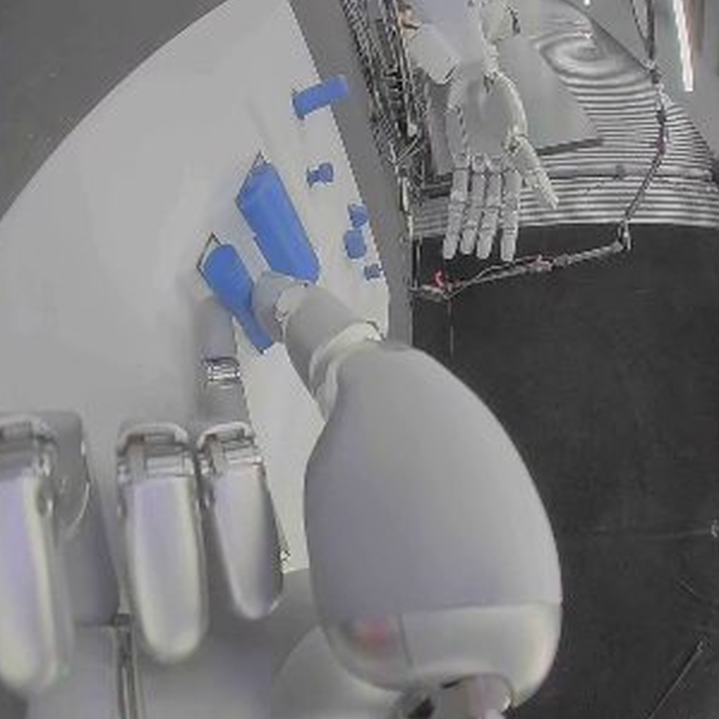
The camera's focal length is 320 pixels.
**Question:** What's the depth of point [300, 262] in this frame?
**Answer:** That's 18.0 cm.

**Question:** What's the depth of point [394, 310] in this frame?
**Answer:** That's 61.6 cm.

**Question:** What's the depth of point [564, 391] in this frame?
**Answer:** That's 94.4 cm.

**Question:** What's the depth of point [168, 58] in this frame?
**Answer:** That's 11.6 cm.

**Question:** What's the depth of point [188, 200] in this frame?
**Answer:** That's 12.9 cm.

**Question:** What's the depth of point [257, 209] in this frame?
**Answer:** That's 15.0 cm.

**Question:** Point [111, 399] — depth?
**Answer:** Depth: 9.2 cm.

